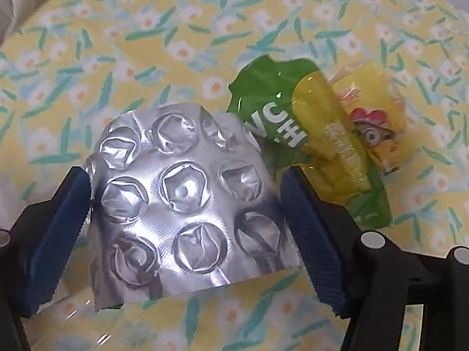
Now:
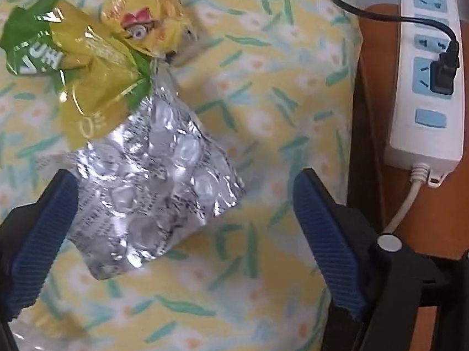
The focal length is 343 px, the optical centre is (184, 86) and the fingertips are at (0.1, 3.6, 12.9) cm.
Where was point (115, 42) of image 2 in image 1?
[355, 140]
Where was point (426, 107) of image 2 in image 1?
out of view
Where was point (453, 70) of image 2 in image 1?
out of view
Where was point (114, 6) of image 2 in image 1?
[344, 91]
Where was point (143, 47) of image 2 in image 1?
[374, 153]
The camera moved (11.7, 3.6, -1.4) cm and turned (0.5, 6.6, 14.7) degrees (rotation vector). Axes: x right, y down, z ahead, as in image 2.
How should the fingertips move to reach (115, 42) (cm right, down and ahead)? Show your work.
Match in image 1: (355, 140)
Lens distortion: too large to triangulate
Depth by eye ≈ 19.1 cm
Right of the camera ≈ -4.0 cm
Down from the camera ≈ -2.6 cm
From the fingertips = (right, down, depth) − fingertips = (-4.0, -2.6, 19.1) − (0.1, 3.6, 12.9) = (-4.1, -6.2, 6.2) cm
Would the fingertips close on that exact spot? no
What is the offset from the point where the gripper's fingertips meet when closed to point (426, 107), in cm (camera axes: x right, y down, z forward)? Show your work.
Match in image 1: out of view, so can't triangulate
Depth by eye ≈ 19.5 cm
Right of the camera ≈ 16.9 cm
Down from the camera ≈ 1.4 cm
From the fingertips = (right, down, depth) − fingertips = (16.9, 1.4, 19.5) − (0.1, 3.6, 12.9) = (16.8, -2.2, 6.6) cm
Would the fingertips close on that exact spot? no
